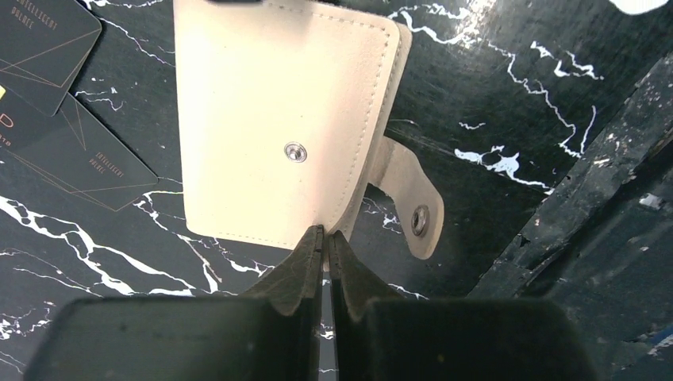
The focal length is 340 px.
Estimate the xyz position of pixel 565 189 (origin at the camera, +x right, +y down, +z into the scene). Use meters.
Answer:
(0.106, -0.002, 0.153)

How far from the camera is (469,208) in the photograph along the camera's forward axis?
14.9 centimetres

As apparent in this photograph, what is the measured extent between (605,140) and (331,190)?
113 mm

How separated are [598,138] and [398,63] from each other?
9.1cm

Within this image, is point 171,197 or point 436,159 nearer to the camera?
point 436,159

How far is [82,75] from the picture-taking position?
143mm

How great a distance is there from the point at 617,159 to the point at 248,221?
0.157 meters

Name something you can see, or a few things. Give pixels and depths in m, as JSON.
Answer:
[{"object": "cream card holder", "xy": [277, 119], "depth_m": 0.126}]

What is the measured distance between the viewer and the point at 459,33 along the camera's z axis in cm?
11.6

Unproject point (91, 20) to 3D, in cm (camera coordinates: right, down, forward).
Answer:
(-9.2, -6.7, 13.1)

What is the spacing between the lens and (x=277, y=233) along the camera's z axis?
0.154 meters

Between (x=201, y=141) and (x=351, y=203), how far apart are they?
65 millimetres

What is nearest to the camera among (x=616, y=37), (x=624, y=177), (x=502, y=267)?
(x=616, y=37)

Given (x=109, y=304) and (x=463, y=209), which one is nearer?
(x=109, y=304)

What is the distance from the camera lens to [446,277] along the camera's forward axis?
17.0 cm

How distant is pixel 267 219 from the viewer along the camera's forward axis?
5.91 inches

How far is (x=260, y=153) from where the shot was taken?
0.134 m

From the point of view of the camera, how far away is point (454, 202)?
0.489ft
